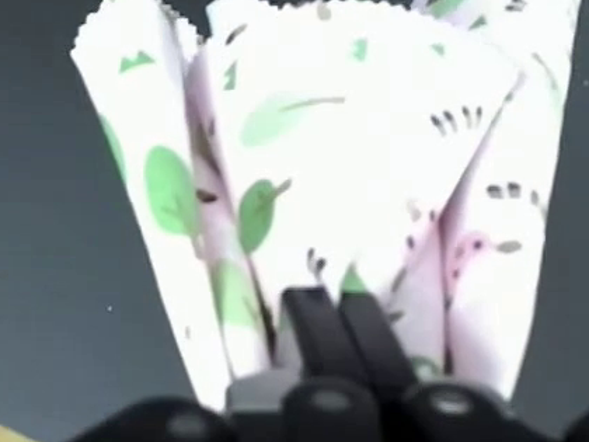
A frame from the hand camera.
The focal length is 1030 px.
<question>Tell me the distance between the point at (x=211, y=192) and the point at (x=122, y=380). Give it in metres.</question>
<answer>0.474</answer>
<question>is the point at (x=122, y=380) behind the point at (x=211, y=192) depth-wise</question>
<answer>yes</answer>
<question>Work out which of the point at (x=111, y=293) and the point at (x=295, y=146) is closer to the camera.</question>
<answer>point at (x=295, y=146)</answer>
<question>dist the point at (x=56, y=119) to the point at (x=477, y=343) (metres)?</question>
<answer>0.405</answer>
<question>The point at (x=111, y=293) to the point at (x=295, y=146), how far (metres)?</question>
<answer>0.437</answer>
<question>Work out how far the point at (x=319, y=126) is from the camera's viewpoint. Give it in metres.</question>
<answer>0.181</answer>
<question>Camera distance of the point at (x=477, y=343) (metres)?</question>
<answer>0.170</answer>
